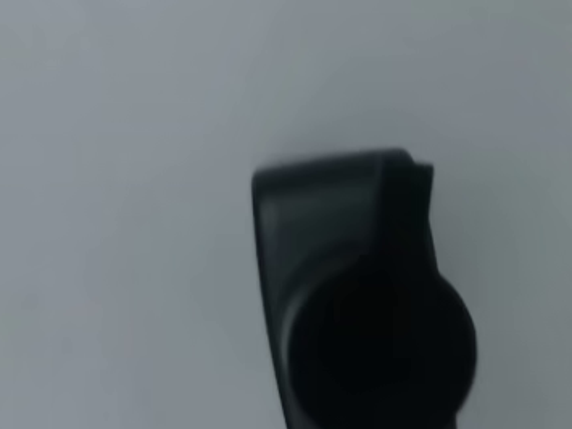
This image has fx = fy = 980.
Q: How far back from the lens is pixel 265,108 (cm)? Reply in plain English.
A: The depth is 28.8 centimeters.
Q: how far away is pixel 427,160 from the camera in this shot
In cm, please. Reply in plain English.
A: Around 29.1 centimeters.
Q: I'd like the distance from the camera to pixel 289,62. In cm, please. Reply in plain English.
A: It's about 28.7 centimeters away.
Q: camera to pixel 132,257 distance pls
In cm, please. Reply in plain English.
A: Around 29.3 centimeters.
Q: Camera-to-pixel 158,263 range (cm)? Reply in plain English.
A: Roughly 29.3 centimeters.
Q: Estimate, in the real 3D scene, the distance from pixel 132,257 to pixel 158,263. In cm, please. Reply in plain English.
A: Close to 0.8 centimeters.
